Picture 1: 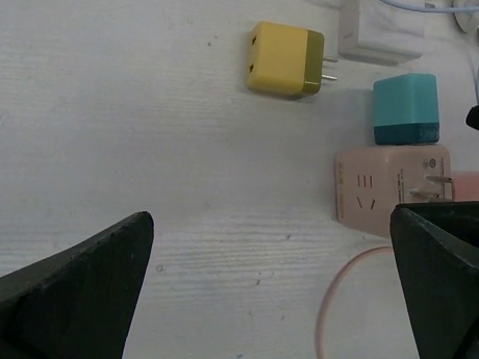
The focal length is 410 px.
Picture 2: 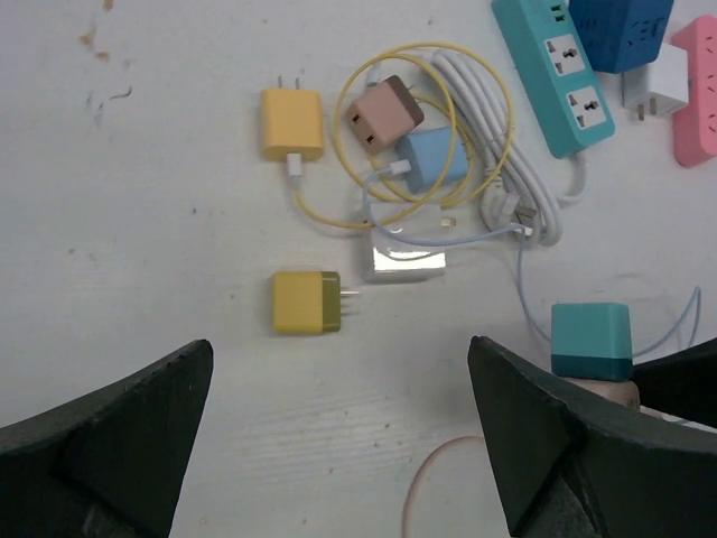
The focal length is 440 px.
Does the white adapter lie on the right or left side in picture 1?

right

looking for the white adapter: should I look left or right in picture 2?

right

